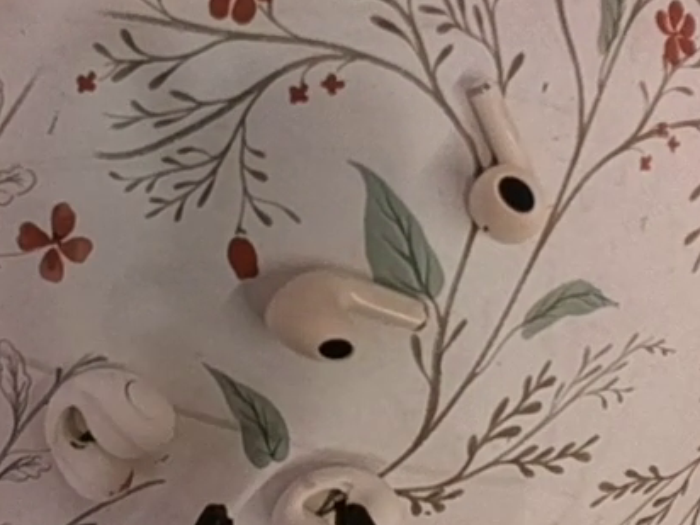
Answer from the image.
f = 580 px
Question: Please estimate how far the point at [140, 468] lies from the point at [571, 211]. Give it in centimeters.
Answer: Best guess: 10.7 cm.

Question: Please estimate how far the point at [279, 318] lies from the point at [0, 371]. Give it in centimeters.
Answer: Best guess: 5.8 cm.

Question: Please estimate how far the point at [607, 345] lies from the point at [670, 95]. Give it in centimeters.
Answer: Best guess: 6.2 cm.

